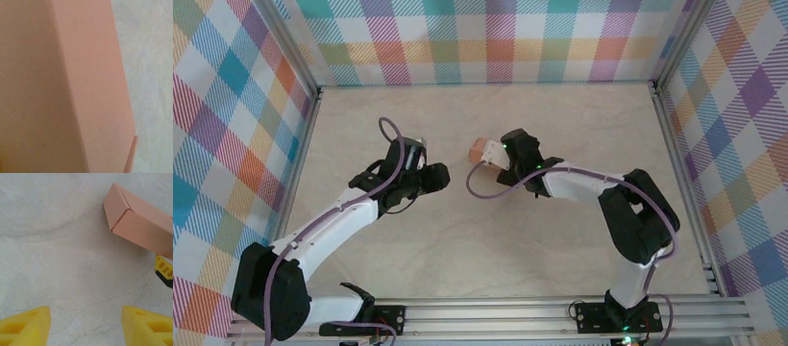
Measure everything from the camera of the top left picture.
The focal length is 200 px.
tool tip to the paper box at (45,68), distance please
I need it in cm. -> 4.7 cm.
